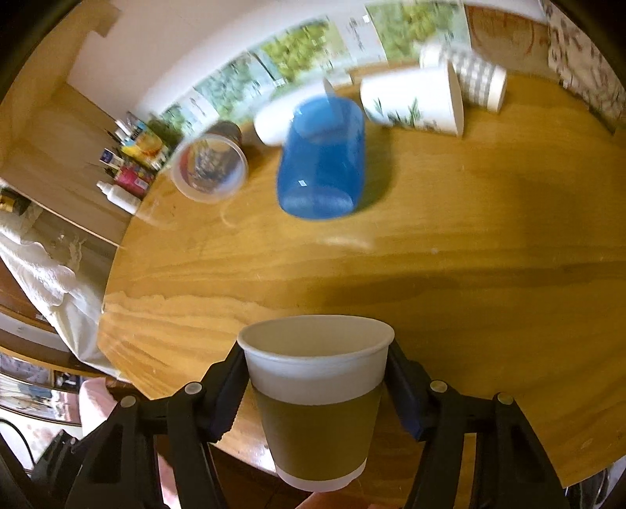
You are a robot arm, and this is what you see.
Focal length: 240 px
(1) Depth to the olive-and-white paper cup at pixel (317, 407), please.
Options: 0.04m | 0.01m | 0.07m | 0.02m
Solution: 0.07m
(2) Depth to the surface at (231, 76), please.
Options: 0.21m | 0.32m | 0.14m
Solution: 0.32m
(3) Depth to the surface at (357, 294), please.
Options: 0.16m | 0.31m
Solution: 0.16m
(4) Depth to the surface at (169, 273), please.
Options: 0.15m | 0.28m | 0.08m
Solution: 0.28m
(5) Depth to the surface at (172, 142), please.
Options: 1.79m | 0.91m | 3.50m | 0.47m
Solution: 0.47m
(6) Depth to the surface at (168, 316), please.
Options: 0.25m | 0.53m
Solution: 0.25m
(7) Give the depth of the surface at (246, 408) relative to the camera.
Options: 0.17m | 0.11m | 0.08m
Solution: 0.17m
